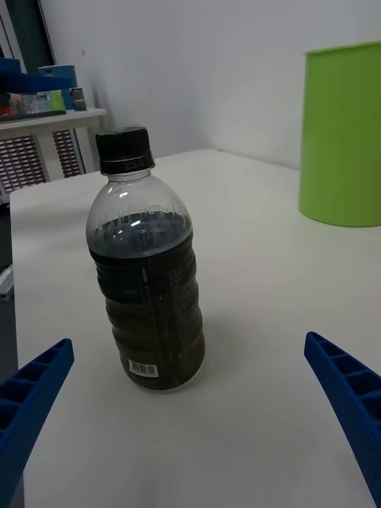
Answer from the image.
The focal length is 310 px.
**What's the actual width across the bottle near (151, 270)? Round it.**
6 cm

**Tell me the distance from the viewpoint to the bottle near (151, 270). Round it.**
18 cm

